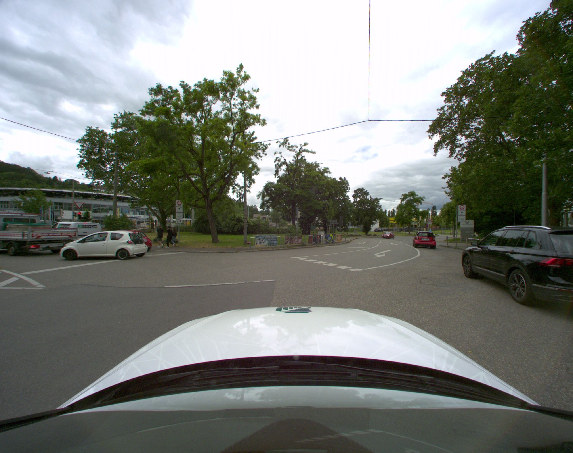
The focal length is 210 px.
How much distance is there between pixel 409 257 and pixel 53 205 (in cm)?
10492

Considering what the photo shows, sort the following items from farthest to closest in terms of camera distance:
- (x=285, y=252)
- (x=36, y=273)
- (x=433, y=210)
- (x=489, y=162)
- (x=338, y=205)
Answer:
1. (x=433, y=210)
2. (x=338, y=205)
3. (x=489, y=162)
4. (x=285, y=252)
5. (x=36, y=273)

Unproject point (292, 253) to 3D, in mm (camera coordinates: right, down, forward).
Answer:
(111, 1826, 14061)

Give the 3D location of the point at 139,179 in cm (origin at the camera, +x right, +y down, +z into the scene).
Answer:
(-2061, -611, 2923)

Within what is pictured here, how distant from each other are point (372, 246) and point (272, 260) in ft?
40.9

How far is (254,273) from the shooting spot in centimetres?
745

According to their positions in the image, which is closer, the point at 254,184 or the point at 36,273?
the point at 36,273

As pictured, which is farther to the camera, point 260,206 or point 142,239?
point 260,206

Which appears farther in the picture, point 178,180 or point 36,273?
point 178,180

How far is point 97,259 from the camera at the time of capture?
35.0ft

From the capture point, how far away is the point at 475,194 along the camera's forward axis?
19.7 metres

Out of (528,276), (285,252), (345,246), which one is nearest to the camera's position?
(528,276)

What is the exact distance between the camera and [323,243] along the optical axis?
70.6ft

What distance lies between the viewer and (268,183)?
23.5 m

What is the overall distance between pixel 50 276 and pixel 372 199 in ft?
175

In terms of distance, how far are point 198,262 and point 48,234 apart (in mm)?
9580

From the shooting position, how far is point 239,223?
37.4 meters

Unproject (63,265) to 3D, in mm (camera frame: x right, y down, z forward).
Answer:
(-9321, 1646, 8805)

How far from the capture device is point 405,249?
636 inches

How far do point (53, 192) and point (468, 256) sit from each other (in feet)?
379

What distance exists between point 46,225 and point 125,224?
1322 cm

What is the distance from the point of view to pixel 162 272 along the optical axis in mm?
7472

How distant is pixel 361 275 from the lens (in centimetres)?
684
